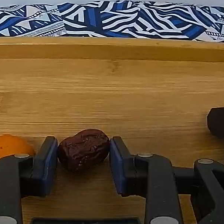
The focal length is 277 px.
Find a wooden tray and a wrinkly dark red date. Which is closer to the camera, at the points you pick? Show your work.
Wooden tray: pixel (124, 84), depth ≈ 22.0 cm
Wrinkly dark red date: pixel (83, 149), depth ≈ 15.1 cm
Comparison: 15.1 < 22.0
Answer: wrinkly dark red date
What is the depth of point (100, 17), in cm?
34.0
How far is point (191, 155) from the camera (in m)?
0.173
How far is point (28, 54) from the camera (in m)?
0.237
